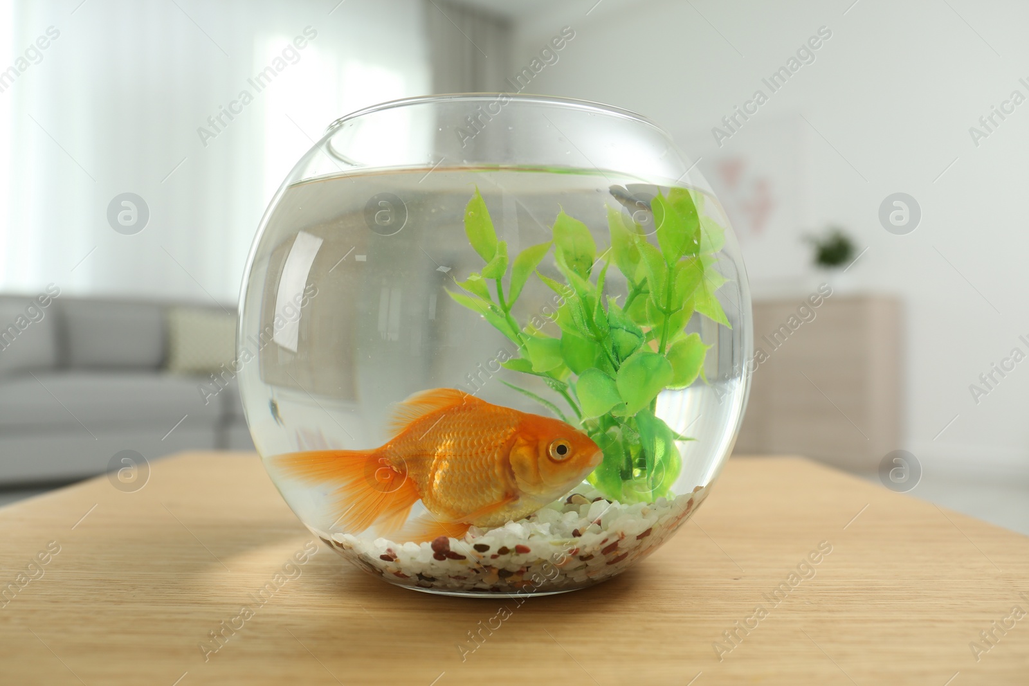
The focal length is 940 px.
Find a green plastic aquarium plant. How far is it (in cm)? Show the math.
Pixel: (610, 330)
Opposite edges: (575, 219), (658, 497)
Size in pixels = sqrt((658 - 575)**2 + (497 - 219)**2) = 290 px
Physical size ~ 12.4 cm
Depth = focal length * physical size / size in pixels = 940 * 12.4 / 290 = 40.2 cm
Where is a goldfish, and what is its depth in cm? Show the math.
Pixel: (449, 466)
Opposite edges: (288, 475), (600, 451)
Size in pixels = sqrt((600 - 288)**2 + (475 - 451)**2) = 313 px
Physical size ~ 12.4 cm
Depth = focal length * physical size / size in pixels = 940 * 12.4 / 313 = 37.2 cm
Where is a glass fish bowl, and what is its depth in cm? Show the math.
Pixel: (496, 341)
Opposite edges: (236, 365), (747, 315)
Size in pixels = sqrt((747 - 236)**2 + (365 - 315)**2) = 513 px
Physical size ~ 22.3 cm
Depth = focal length * physical size / size in pixels = 940 * 22.3 / 513 = 40.9 cm
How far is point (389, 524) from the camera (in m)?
0.390
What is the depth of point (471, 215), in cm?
40.2
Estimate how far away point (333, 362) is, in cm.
40.7
